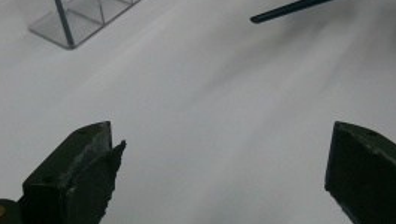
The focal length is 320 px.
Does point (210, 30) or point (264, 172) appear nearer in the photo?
point (264, 172)

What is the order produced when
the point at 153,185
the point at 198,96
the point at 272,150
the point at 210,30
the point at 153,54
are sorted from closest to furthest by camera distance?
the point at 153,185 < the point at 272,150 < the point at 198,96 < the point at 153,54 < the point at 210,30

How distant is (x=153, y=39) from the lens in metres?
0.296

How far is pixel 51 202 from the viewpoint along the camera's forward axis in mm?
65

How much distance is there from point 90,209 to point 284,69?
0.759ft

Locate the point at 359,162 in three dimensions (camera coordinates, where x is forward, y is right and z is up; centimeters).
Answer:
(8.6, 4.3, -1.3)

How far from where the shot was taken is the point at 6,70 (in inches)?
10.26

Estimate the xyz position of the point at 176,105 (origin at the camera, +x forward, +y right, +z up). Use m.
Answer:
(0.246, -0.016, 0.005)

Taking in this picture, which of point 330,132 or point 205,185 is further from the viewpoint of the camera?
point 330,132

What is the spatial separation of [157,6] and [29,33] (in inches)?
4.88

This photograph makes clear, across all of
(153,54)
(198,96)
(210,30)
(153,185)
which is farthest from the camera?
(210,30)

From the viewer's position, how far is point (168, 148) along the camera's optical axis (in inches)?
8.69

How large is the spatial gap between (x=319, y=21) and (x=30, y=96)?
0.273 m

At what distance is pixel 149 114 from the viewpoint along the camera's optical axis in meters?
0.239

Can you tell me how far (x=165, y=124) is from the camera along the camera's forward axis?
9.20 inches

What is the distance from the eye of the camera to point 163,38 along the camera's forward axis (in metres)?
0.297

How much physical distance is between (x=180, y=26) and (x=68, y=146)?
9.70 inches

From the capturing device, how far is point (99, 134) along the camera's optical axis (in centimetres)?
9.0

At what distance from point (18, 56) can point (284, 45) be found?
0.766 ft

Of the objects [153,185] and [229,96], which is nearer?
[153,185]

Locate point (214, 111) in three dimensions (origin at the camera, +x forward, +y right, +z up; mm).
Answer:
(244, 12, 0)

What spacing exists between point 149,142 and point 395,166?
0.168m

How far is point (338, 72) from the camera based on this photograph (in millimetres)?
280
